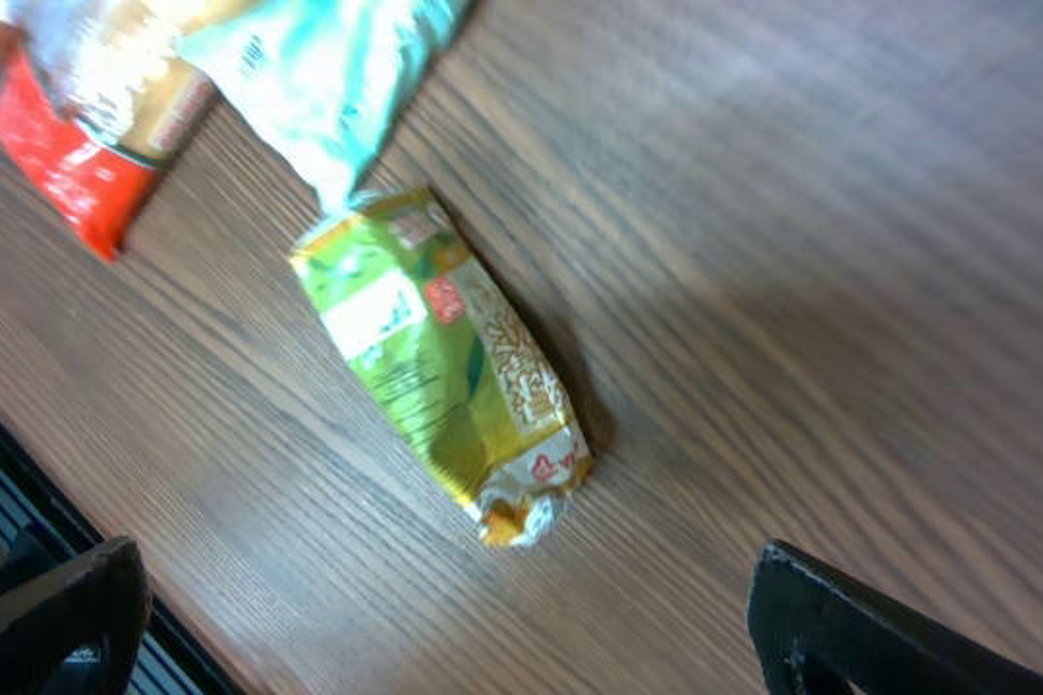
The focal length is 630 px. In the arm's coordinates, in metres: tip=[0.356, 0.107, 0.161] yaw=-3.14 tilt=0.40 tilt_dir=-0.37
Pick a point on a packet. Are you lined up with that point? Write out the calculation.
Packet: pixel (443, 356)
Where the gripper would land: (601, 324)
Error right in the image ≈ -0.046 m
Error up in the image ≈ -0.005 m
Image right, in the arm's axes = (cos(yaw), sin(yaw)) = (cos(-3.14), sin(-3.14)) = (-1.000, -0.002)
Image up, in the arm's axes = (-sin(yaw), cos(yaw)) = (0.002, -1.000)
Move = error right · image right + error up · image up = -0.046 · (-1.000, -0.002) + (-0.005) · (0.002, -1.000) = (0.046, 0.005) m
Goal = tip + move = (0.356, 0.107) + (0.046, 0.005) = (0.402, 0.112) m
Length of the move = √(0.046² + 0.005²) = 0.046 m
Lined up (within 0.02 m)? 0.046 ≥ 0.02, so no
